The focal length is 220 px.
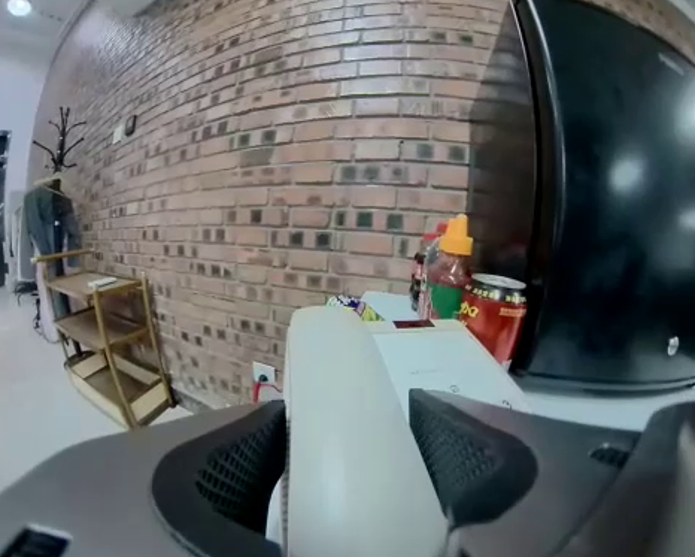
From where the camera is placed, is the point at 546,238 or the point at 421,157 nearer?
the point at 546,238

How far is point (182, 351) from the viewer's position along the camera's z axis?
0.843 metres

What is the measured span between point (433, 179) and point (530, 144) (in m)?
0.356

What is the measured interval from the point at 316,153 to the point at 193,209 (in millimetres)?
492

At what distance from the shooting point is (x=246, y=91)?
57.9cm

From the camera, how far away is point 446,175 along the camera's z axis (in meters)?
0.511

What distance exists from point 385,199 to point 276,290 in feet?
1.348

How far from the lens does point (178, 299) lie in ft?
2.595

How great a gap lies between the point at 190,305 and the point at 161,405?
55.1 cm

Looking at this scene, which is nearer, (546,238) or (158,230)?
(546,238)

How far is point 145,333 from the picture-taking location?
83.4 cm

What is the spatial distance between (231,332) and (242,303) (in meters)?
0.131

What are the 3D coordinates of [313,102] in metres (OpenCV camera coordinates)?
(-0.093, -0.498, 0.545)

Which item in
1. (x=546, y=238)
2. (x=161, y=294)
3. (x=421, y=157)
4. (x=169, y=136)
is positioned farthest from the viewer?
(x=161, y=294)

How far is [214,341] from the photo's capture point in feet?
2.555

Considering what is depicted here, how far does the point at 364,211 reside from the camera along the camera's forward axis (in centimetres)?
57.3

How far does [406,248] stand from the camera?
0.566 meters

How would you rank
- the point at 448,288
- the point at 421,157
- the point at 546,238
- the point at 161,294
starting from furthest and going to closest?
the point at 161,294 > the point at 421,157 > the point at 448,288 > the point at 546,238

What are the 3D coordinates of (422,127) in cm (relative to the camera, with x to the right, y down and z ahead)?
(19.0, -38.3, 50.0)

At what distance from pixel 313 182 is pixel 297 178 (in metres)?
0.052

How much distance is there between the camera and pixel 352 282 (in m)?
0.614

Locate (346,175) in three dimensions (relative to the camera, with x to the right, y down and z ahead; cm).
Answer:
(-0.2, -27.1, 56.6)

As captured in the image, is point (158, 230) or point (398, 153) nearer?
point (398, 153)
